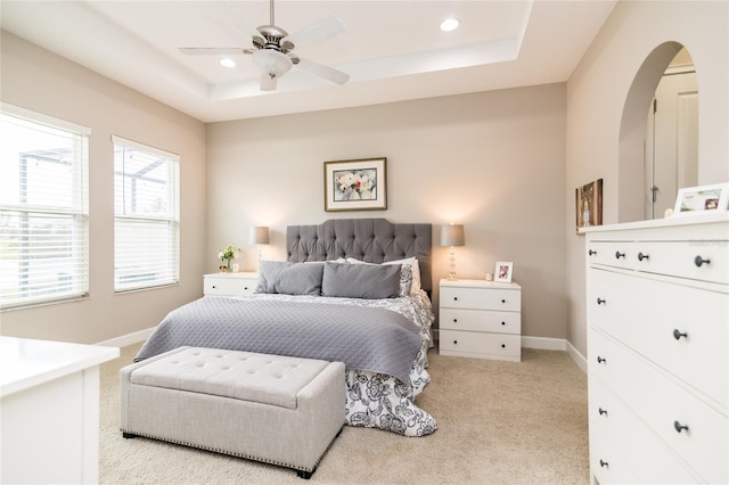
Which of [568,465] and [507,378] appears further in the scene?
[507,378]

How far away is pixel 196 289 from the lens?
458 cm

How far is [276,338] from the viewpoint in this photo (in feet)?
7.05

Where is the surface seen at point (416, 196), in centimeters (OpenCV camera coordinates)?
(61, -54, 394)

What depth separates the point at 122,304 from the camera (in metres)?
3.58

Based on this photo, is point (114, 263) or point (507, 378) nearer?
point (507, 378)

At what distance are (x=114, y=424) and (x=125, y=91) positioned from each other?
327 cm

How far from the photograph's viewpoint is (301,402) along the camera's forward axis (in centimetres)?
161

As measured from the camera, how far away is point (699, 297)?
86 centimetres

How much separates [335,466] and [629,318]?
4.86 feet

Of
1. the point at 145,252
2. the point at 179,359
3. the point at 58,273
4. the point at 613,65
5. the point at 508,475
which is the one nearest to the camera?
the point at 508,475

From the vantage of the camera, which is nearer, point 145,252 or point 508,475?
point 508,475

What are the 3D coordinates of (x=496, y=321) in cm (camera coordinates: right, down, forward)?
(127, 77, 325)

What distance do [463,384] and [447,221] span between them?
1.81 m

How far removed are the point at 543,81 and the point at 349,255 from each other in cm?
279

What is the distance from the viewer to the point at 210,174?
4762mm

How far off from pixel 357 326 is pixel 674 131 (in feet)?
8.86

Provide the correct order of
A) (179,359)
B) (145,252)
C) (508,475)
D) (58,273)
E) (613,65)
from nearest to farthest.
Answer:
(508,475) < (179,359) < (613,65) < (58,273) < (145,252)

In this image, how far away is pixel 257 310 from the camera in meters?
2.38

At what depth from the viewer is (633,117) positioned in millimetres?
2271

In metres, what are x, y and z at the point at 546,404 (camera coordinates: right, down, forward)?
(1.27, 1.14, 2.36)

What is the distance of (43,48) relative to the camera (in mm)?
2854

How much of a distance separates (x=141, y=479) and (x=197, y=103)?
12.5 ft
